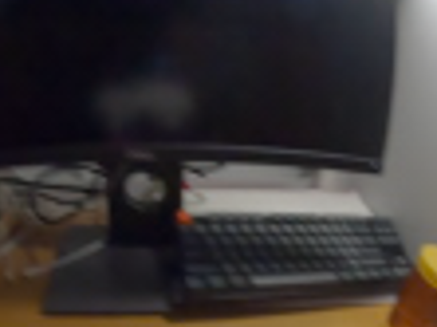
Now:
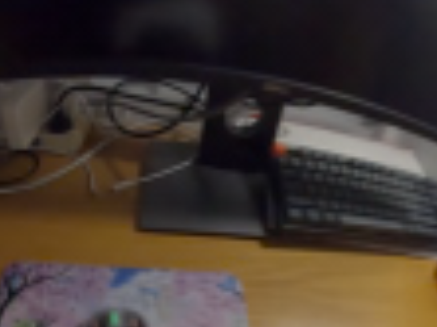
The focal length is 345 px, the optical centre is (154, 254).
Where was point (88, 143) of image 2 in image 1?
[12, 233]
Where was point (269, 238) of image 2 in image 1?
[174, 311]
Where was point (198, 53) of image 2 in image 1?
[59, 134]
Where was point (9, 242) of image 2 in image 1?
out of view
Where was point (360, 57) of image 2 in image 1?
[231, 98]
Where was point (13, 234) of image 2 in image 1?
out of view
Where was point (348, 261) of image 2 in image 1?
[271, 325]
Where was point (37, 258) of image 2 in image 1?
out of view
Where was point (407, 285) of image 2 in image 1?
out of view
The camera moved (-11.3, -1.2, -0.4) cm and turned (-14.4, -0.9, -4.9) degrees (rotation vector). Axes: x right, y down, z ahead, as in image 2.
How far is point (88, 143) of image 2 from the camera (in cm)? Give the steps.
Match in image 1: (12, 233)
Lens distortion: too large to triangulate
Depth ≈ 52.9 cm
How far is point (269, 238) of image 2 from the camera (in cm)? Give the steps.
Match in image 1: (174, 311)
Lens distortion: too large to triangulate
Depth ≈ 41.5 cm
